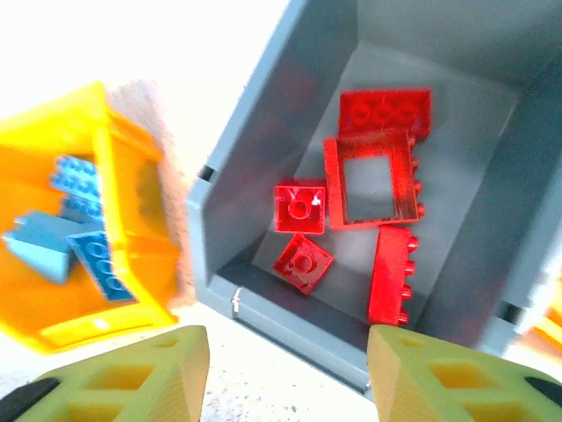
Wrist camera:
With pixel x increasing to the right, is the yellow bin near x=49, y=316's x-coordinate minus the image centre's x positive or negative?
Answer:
negative
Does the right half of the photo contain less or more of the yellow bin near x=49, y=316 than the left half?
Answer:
less
